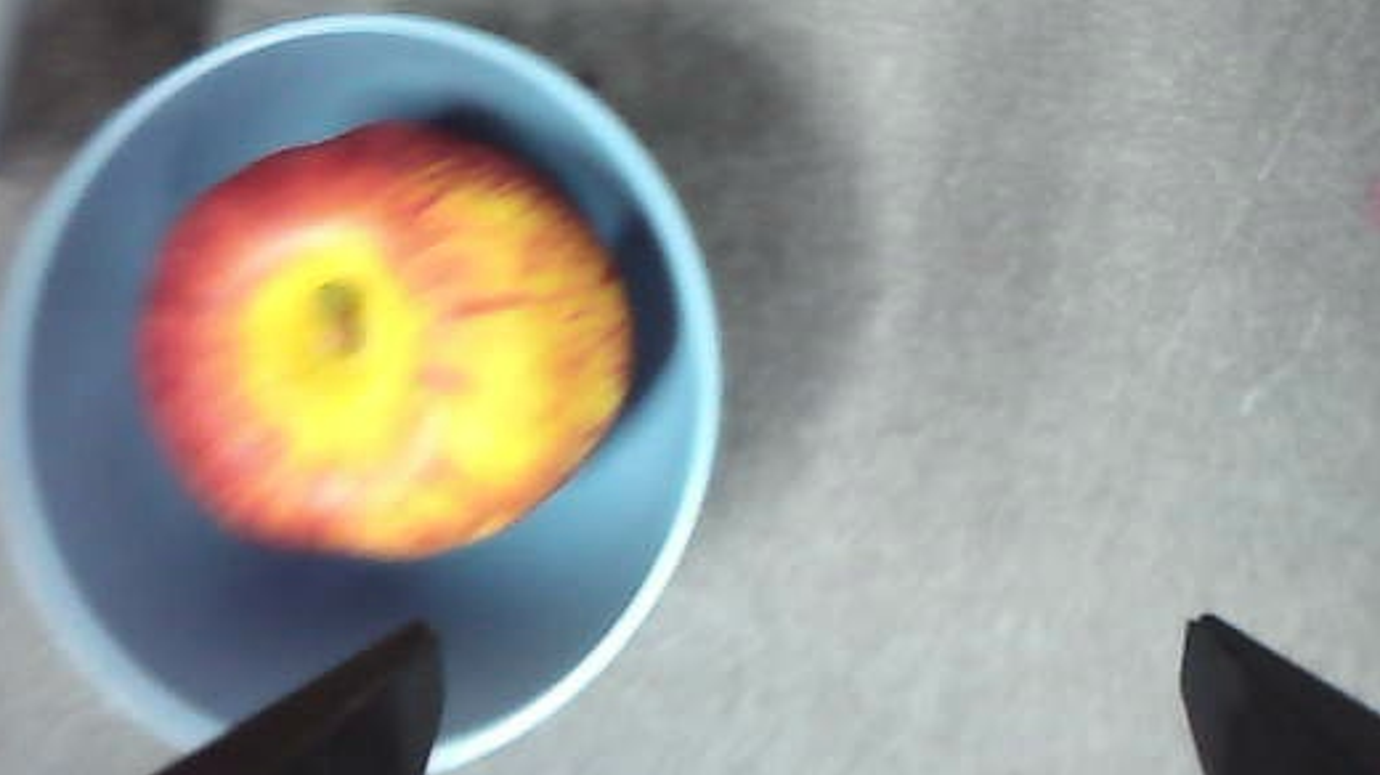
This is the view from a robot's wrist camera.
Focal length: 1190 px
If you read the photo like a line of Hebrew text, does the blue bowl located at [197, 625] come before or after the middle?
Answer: After.
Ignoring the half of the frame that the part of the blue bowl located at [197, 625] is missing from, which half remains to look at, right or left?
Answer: Left.
